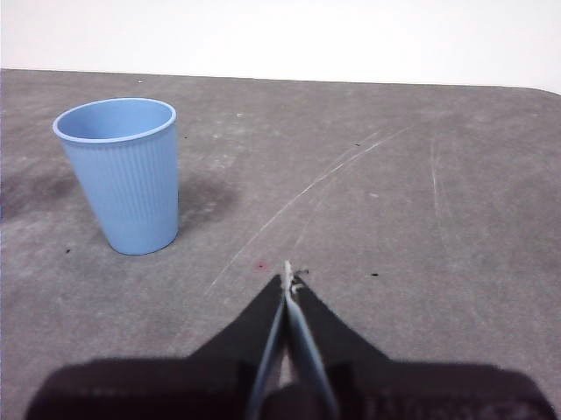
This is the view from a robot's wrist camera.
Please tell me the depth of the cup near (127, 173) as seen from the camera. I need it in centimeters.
27.0 centimeters.
